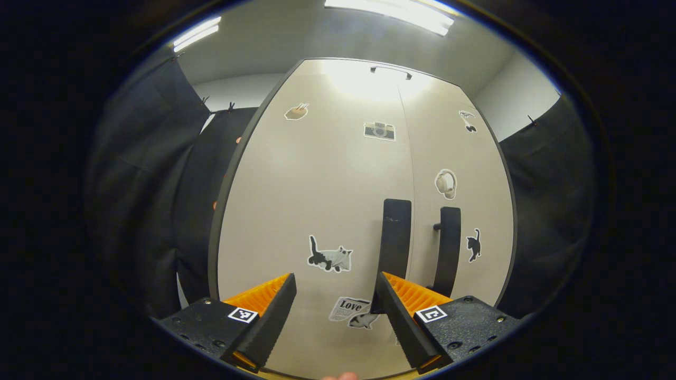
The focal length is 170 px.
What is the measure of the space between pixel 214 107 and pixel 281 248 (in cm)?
147.8

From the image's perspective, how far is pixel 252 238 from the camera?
196 mm

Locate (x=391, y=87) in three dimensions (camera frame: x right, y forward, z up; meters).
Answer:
(0.126, 0.303, 0.273)

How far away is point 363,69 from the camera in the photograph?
1.103ft

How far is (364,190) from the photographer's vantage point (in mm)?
219

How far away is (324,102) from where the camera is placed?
0.279 metres

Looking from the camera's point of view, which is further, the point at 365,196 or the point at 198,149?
the point at 198,149

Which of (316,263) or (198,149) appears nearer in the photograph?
(316,263)

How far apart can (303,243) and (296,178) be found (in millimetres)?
98

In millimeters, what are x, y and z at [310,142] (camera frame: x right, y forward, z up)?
(-40, 245, 87)

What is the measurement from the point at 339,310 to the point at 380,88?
46.5cm

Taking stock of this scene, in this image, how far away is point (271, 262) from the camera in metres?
0.186

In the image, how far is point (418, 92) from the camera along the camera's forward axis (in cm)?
30.3

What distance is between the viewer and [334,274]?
18.4 cm

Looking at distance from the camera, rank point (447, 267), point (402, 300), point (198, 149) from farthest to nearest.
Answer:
point (198, 149), point (447, 267), point (402, 300)

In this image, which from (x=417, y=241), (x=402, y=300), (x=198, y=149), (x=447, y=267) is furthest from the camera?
(x=198, y=149)

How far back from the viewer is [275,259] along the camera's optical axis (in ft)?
0.617

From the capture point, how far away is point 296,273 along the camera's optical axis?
0.602 ft

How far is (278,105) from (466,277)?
48.3cm

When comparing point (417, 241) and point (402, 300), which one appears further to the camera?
point (417, 241)

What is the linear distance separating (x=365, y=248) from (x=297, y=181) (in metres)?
0.132

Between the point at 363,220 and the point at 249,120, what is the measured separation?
108.0 centimetres

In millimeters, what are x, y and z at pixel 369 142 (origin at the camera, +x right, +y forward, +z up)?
(51, 245, 88)
